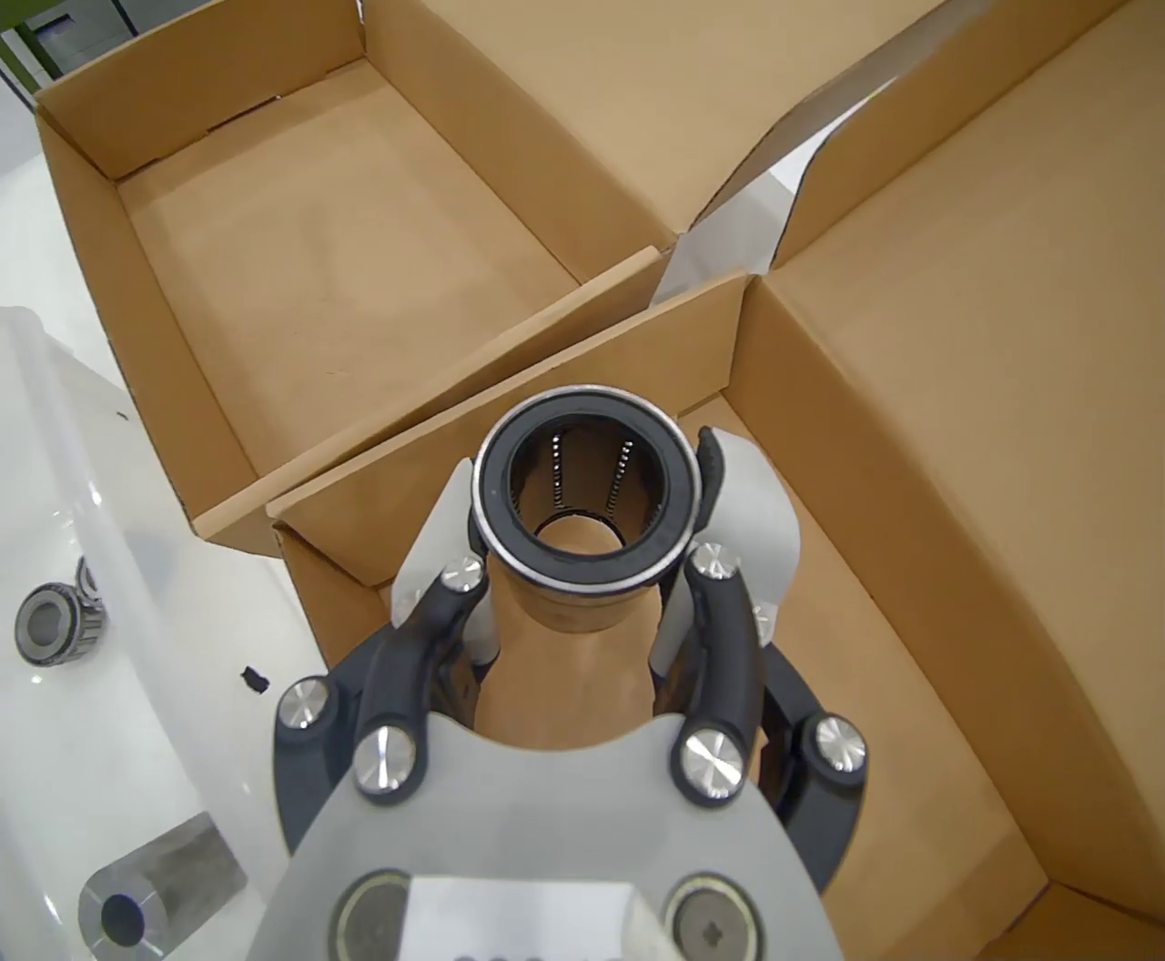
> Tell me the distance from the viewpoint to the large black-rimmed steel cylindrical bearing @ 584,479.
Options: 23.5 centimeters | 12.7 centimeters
12.7 centimeters
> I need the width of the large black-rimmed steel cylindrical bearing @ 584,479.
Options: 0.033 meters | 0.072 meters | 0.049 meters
0.049 meters
